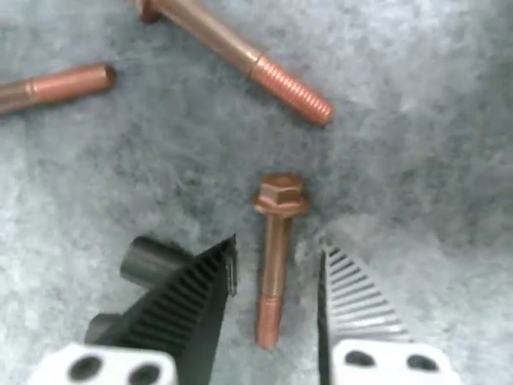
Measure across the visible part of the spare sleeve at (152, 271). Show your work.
True span ≈ 1.9 cm
Opposite edges: (146, 287), (164, 243)
Span in pixels = sqrt((164 - 146)^2 + (287 - 243)^2) = 48 px
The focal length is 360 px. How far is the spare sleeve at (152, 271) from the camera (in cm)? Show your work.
Distance = focal length * true span / span in pixels = 360 * 1.9 / 48 = 14.2 cm
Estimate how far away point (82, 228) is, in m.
0.156
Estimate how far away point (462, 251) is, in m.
0.128
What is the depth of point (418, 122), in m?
0.118
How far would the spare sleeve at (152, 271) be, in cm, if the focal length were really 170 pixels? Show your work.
Distance = focal length * true span / span in pixels = 170 * 1.9 / 48 = 6.7 cm
